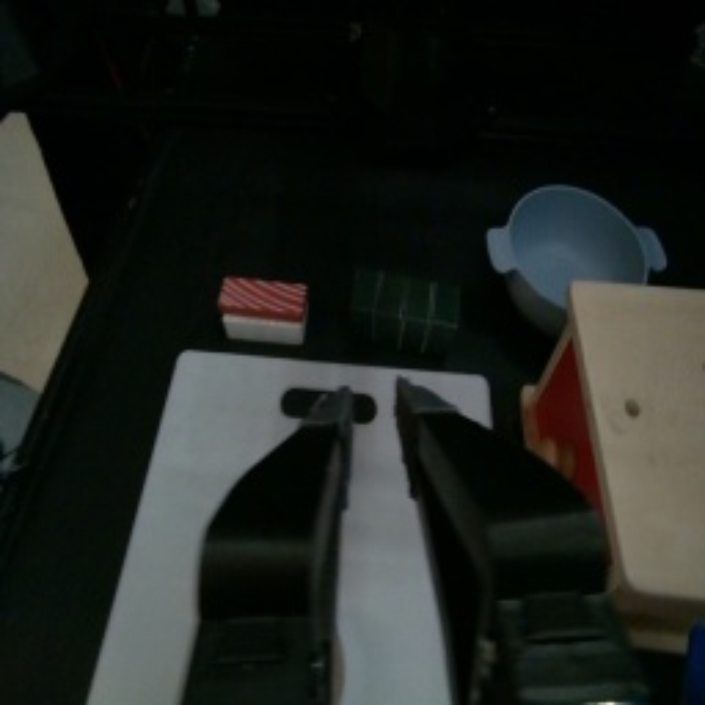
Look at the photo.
For a narrow frame that holds only half the photo, right or left, which half should go in so the part of the drawer at pixel x=648, y=414 is excluded? Format: JSON

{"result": "left"}

If the image is cropped to the columns between its left edge and the red striped block at pixel x=268, y=298's center, is the dark block at pixel x=414, y=298's center inside the crop? Format: JSON

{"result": "no"}

Which side of the dark block at pixel x=414, y=298, right or left in the image, would need padding to protect it from a sideways knock against the red striped block at pixel x=268, y=298? Format: JSON

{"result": "left"}

